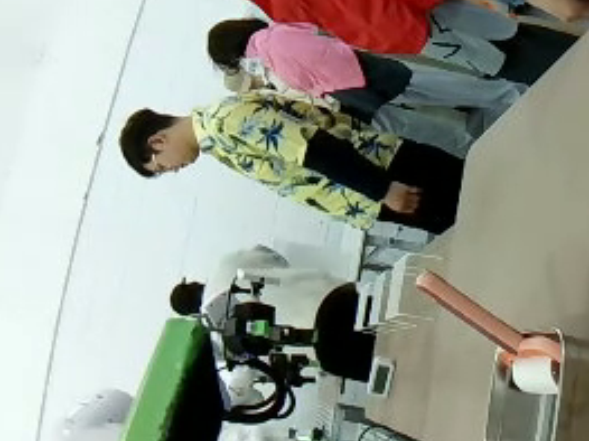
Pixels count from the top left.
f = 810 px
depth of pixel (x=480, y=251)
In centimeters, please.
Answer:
112.3
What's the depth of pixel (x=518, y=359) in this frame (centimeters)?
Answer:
71.5
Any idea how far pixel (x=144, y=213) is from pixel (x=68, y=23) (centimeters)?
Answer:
122.7
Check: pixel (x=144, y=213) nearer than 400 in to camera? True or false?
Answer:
True.
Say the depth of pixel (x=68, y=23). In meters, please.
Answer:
4.687
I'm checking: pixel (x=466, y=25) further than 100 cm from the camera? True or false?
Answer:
True.
